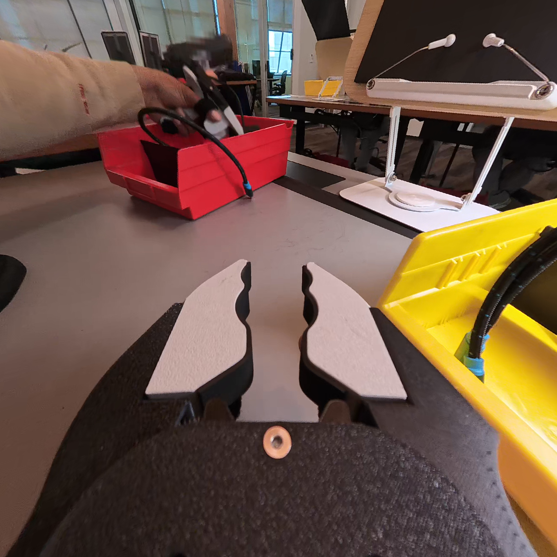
What's the range from the camera to the spot at 158,57? Answer in a sentence.
I'd estimate 271.4 centimetres.
What's the range from the camera to the spot at 309,341? Answer in a sentence.
I'd estimate 7.8 centimetres.
What's the range from the camera to the spot at 399,3? Answer in a sentence.
I'd estimate 31.1 centimetres.
What's the range from the camera to the spot at 359,292? Answer in a sentence.
I'd estimate 25.0 centimetres.
What's the range from the camera to the spot at 354,393? Answer in a sentence.
I'd estimate 6.3 centimetres.
What's the range from the camera to the spot at 93,315? Answer in a sentence.
I'd estimate 22.8 centimetres.
Depth estimate for the spot at 127,303, please. Tell me briefly.
Roughly 23.9 centimetres.
I need the actual distance from the spot at 127,303 to the spot at 399,3, not the on-screen one. Tell me briefly.
Best guess: 50.8 centimetres.
